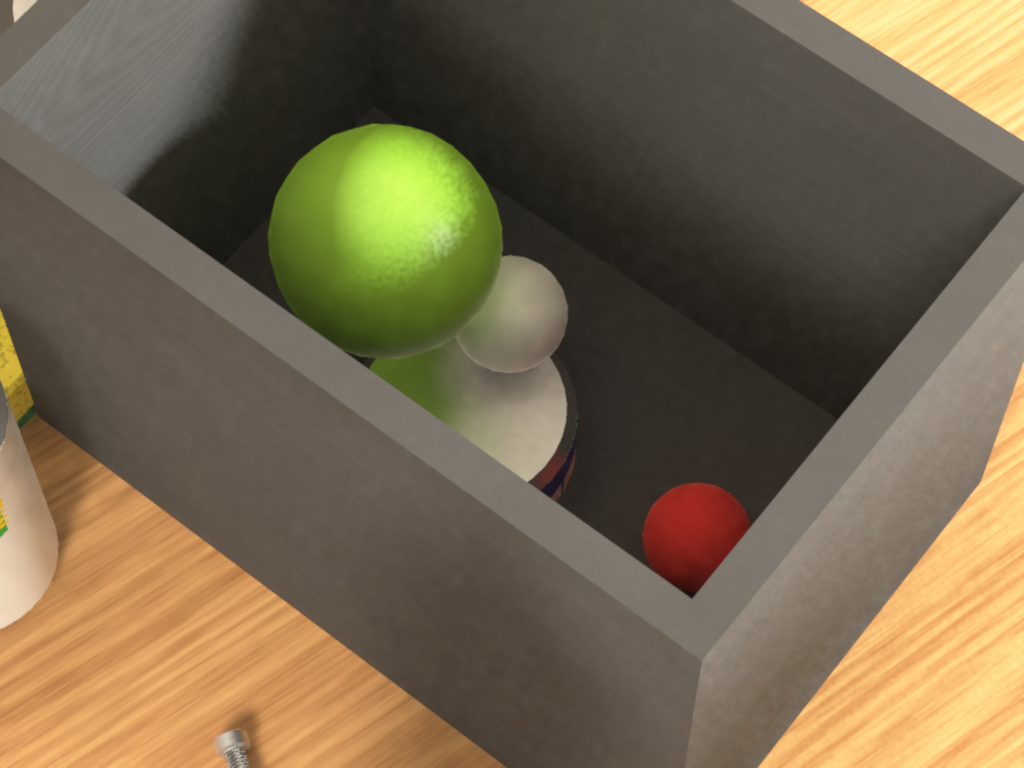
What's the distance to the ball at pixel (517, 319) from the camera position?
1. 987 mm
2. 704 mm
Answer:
1
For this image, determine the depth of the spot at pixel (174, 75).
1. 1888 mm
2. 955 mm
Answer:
2
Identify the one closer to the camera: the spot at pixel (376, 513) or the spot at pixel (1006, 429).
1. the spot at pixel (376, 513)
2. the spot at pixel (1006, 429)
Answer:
1
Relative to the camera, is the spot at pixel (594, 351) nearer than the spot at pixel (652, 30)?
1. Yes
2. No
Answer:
2
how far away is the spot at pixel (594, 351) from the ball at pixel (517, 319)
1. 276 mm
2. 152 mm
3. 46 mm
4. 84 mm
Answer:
4
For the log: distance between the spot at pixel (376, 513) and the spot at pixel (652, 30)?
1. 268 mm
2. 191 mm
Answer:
2
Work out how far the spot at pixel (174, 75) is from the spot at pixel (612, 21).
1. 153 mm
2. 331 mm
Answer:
1
